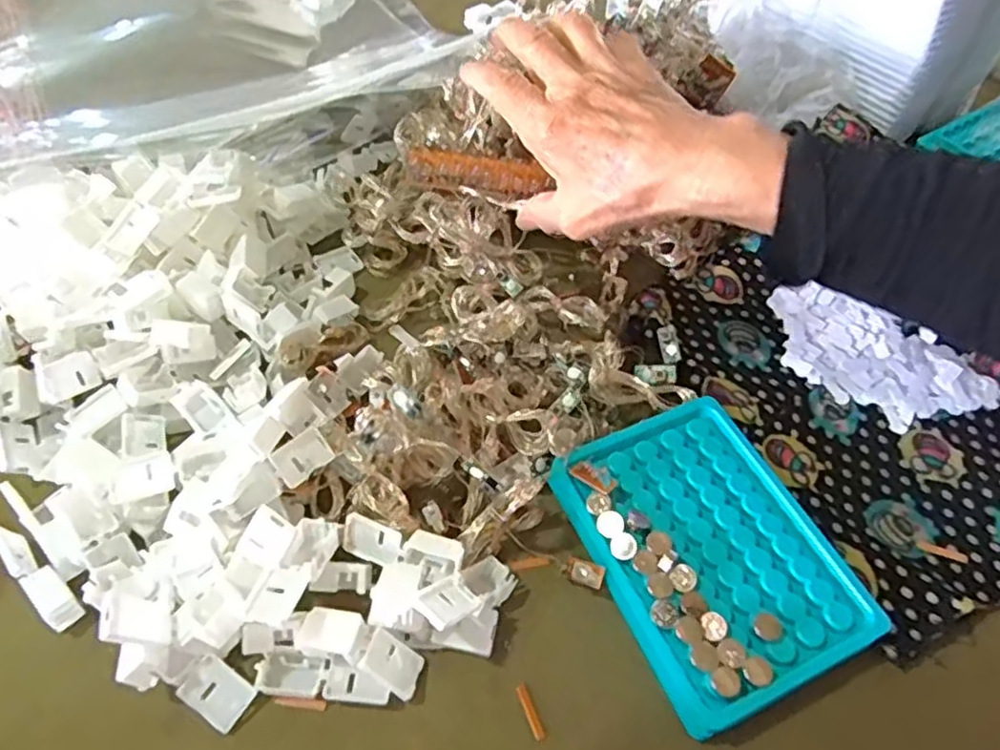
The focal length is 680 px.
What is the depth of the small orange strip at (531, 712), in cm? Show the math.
Edges: (519, 684), (542, 741)
Physical size ~ 2.6 cm
Apparent size = sqrt((542 - 519)**2 + (741 - 684)**2) = 61 px
Distance = focal length * physical size / apparent size = 680 * 2.6 / 61 = 29.0 cm
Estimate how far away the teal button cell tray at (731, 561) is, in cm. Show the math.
Edges: (640, 421), (792, 692)
Physical size ~ 14.4 cm
Apparent size = sqrt((792 - 640)**2 + (692 - 421)**2) = 311 px
Distance = focal length * physical size / apparent size = 680 * 14.4 / 311 = 31.5 cm
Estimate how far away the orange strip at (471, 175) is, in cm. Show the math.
Edges: (406, 163), (553, 181)
Physical size ~ 9.2 cm
Apparent size = sqrt((553 - 406)**2 + (181 - 163)**2) = 148 px
Distance = focal length * physical size / apparent size = 680 * 9.2 / 148 = 42.3 cm
